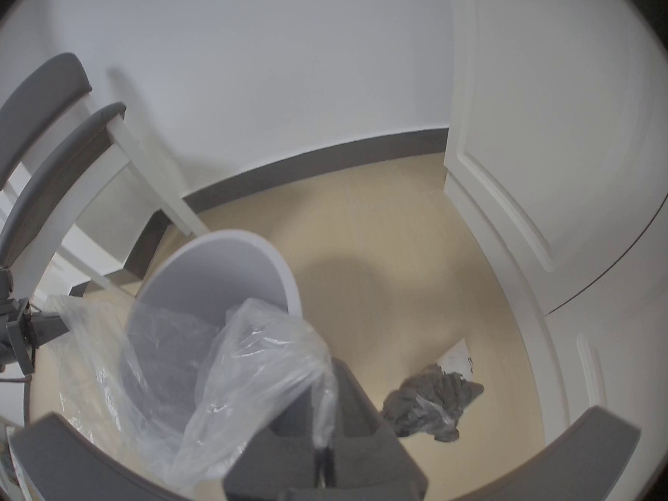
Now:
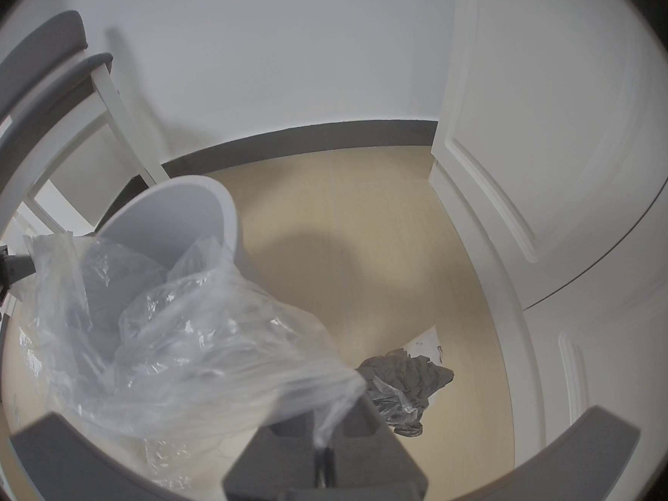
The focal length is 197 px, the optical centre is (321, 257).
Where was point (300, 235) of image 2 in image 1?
[327, 260]
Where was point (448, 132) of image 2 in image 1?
[459, 145]
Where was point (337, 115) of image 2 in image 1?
[348, 136]
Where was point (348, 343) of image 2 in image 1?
[385, 361]
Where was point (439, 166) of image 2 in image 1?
[452, 177]
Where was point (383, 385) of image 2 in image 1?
[425, 402]
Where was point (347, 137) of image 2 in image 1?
[359, 155]
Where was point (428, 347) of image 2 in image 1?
[459, 360]
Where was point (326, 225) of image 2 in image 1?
[351, 248]
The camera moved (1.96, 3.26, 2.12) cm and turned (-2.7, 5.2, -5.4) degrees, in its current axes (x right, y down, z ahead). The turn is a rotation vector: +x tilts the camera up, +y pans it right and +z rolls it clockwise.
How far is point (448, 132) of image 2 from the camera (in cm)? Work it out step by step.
In image 1: (459, 145)
Lens distortion: too large to triangulate
Estimated depth ≈ 31.5 cm
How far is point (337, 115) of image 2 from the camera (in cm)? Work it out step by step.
In image 1: (348, 136)
Lens distortion: too large to triangulate
Estimated depth ≈ 51.2 cm
